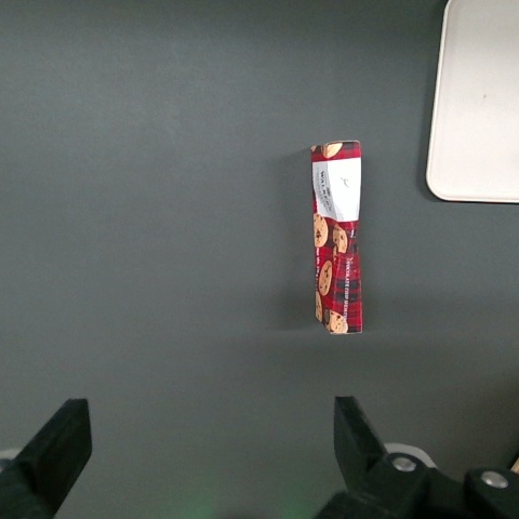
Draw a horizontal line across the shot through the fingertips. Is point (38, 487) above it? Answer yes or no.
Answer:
no
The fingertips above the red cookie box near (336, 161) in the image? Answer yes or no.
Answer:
no
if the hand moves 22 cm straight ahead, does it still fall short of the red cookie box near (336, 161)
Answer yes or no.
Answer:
yes
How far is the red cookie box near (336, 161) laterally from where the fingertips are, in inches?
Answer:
right by 5.0 in
